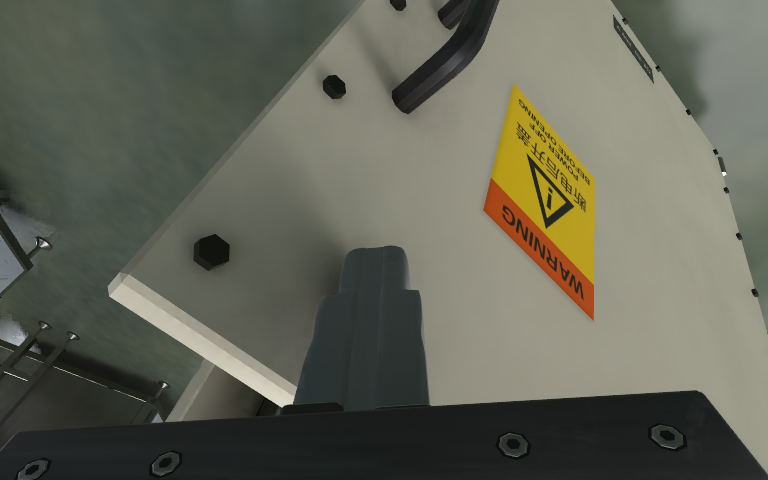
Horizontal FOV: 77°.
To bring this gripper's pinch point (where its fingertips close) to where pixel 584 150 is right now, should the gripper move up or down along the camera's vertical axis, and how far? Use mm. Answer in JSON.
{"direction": "up", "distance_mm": 81}

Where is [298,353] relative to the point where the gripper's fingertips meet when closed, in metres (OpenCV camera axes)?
(-0.024, 0.023, -0.018)

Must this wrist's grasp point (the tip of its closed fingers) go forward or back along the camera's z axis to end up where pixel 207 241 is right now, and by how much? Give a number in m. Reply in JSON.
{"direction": "back", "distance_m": 0.028}

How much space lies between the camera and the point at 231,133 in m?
1.159

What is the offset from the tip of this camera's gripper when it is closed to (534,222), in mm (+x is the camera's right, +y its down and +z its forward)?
(88, -21, 112)

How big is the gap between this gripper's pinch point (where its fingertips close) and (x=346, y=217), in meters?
0.028

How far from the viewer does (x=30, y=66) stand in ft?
3.942

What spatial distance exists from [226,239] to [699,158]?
72.2 centimetres

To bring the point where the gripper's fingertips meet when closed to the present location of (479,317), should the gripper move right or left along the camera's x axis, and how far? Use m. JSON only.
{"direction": "right", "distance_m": 0.044}

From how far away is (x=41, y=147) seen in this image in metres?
1.427

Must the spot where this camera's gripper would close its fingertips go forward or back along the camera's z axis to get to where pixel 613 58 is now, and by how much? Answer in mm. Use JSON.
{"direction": "forward", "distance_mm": 393}

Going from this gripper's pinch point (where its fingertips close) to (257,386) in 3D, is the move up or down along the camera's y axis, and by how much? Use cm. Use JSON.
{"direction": "down", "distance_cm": 3.3}

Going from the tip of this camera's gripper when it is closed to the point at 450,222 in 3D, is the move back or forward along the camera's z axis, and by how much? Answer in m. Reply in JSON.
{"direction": "forward", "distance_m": 0.059}

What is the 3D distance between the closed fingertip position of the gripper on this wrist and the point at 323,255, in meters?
0.020

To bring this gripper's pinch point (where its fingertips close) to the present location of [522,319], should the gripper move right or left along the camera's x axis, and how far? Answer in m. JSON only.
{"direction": "right", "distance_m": 0.069}

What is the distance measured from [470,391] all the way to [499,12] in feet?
0.982

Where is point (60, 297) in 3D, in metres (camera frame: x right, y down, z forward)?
(-1.465, 0.260, 2.189)

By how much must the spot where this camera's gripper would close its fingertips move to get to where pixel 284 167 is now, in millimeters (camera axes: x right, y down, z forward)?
(-33, -37, 6)

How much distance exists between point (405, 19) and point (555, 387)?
0.682 feet

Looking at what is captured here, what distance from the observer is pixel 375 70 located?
0.230 metres
